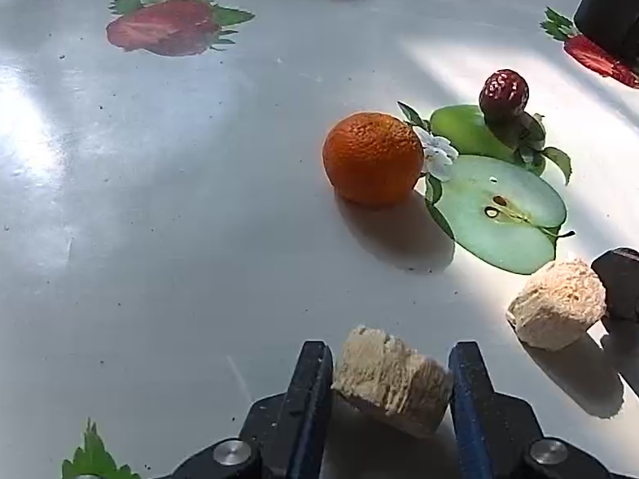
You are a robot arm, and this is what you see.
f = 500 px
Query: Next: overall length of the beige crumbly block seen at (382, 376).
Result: 27mm.
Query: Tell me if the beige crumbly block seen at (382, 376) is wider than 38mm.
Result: No.
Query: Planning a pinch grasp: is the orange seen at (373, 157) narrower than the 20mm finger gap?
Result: No.
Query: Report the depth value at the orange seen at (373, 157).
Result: 152mm.
